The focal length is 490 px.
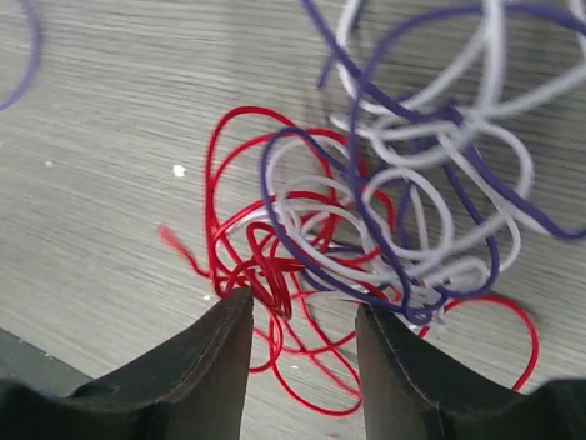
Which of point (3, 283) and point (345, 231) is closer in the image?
point (345, 231)

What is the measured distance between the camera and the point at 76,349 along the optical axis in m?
0.323

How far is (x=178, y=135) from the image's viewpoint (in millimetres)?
177

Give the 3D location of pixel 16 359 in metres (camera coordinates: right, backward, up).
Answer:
(-0.220, -0.389, -0.111)

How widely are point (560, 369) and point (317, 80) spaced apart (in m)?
0.113

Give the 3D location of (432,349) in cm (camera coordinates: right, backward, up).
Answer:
(2.8, -9.7, -2.6)

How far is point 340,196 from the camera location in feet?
0.508

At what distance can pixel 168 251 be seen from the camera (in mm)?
215

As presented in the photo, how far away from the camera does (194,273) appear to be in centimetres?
21.4

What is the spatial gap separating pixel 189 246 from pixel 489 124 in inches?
5.14

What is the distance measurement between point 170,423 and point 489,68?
101mm

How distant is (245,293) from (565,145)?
0.092 metres

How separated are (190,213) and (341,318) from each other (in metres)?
0.072

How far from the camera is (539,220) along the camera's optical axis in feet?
0.410

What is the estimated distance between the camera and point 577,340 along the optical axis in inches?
5.36

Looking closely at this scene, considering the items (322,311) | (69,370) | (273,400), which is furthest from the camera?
(69,370)

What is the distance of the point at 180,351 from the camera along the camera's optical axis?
95 millimetres

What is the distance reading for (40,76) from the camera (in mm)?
199

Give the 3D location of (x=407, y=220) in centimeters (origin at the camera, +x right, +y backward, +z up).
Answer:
(3.4, -14.5, 0.0)

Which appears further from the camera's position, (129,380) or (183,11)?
(183,11)

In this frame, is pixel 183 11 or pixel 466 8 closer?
pixel 466 8

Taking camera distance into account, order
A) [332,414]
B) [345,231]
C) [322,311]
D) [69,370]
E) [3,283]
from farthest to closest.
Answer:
[69,370] > [3,283] > [332,414] > [322,311] > [345,231]

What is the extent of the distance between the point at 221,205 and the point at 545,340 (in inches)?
4.65
